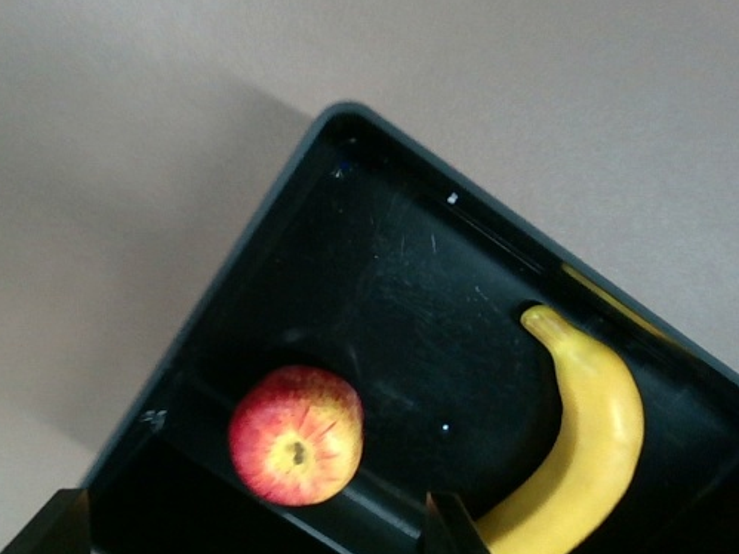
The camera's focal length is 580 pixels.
1. Were the apple swapped with the banana, would the apple move toward the right side of the frame?
yes
2. Which of the banana or the apple could be slid left, as the camera sees it, without getting any closer to the other?
the apple
